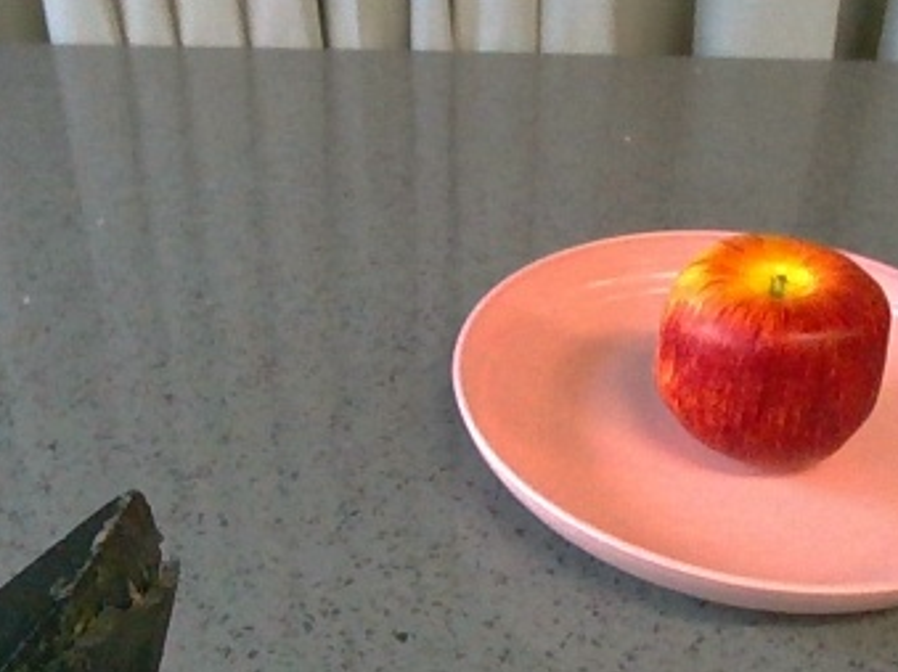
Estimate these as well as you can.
If this image were split down the middle into two tiles, which tile would hold the apple, left or right?
Answer:
Right
To remove the apple from the shot by discarding one half, right or left, which half goes?
Answer:
Right
